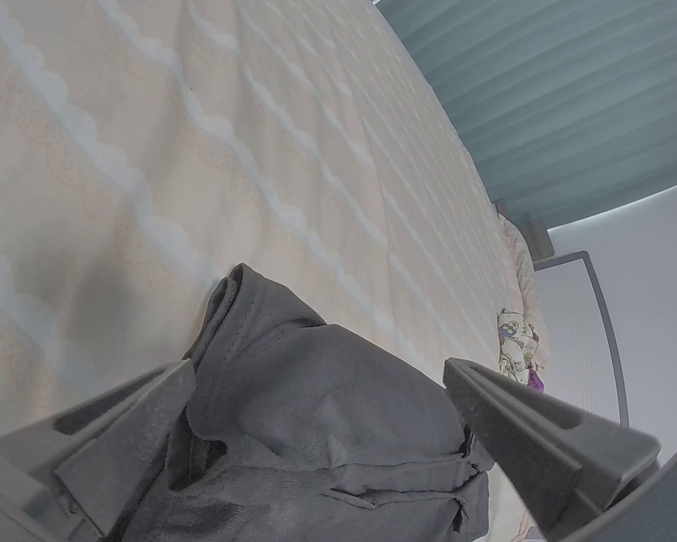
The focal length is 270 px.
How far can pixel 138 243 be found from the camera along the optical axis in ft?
0.38

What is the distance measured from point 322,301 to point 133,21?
25.6 centimetres

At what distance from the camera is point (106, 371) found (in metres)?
0.09

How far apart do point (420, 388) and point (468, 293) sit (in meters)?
0.33

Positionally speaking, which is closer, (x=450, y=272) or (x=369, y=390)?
(x=369, y=390)

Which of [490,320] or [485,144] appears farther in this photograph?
[485,144]

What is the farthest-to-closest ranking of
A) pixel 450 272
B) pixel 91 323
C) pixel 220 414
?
pixel 450 272 > pixel 220 414 > pixel 91 323

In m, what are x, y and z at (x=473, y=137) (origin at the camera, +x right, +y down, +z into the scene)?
(0.819, -0.766, 1.417)

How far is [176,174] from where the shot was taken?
0.13 meters

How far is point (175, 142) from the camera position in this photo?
0.14 meters

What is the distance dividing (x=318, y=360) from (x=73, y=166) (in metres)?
0.18

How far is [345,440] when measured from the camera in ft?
0.58

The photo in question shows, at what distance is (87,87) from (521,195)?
6.983 feet

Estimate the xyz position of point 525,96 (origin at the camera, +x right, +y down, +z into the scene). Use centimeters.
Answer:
(104.3, -90.0, 113.3)

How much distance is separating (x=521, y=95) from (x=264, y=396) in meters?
1.75

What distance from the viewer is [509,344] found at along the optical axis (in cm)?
67.8

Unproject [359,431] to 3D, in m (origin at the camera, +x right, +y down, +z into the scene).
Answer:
(0.017, 0.119, 0.190)

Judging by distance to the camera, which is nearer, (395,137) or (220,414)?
(220,414)

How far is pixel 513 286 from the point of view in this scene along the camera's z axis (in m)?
1.08

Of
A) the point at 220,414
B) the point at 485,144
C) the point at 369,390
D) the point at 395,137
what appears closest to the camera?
the point at 220,414

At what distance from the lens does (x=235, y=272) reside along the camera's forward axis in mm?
145

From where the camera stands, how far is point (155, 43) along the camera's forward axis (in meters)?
0.12

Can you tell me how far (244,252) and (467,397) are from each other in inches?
5.46
